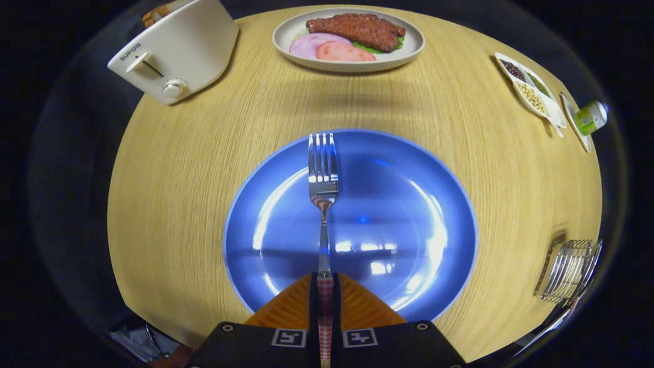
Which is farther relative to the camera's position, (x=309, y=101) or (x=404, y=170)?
(x=309, y=101)

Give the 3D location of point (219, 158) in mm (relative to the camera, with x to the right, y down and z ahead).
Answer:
(-118, -33, 203)

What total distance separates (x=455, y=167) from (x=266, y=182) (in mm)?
178

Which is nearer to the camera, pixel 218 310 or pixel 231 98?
pixel 218 310

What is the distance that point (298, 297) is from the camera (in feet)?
0.333

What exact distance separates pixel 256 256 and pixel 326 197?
0.088m

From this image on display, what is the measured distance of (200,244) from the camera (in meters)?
0.187

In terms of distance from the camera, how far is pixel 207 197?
0.644 feet

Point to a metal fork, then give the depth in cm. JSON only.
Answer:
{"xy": [323, 172], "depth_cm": 16.1}

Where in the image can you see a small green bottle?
(590, 116)

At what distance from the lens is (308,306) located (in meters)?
0.092

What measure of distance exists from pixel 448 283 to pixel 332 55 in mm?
297

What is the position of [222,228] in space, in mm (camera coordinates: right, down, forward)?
(-108, 51, 187)

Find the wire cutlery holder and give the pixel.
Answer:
(571, 269)

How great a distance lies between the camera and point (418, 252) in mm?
156

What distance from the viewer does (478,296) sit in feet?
0.470

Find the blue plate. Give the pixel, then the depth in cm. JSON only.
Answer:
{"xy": [408, 210], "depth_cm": 16.3}

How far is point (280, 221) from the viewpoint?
0.563ft

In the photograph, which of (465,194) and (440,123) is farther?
(440,123)

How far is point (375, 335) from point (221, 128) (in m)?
0.255

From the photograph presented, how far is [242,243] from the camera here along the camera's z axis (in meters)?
0.158

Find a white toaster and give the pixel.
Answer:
(176, 50)
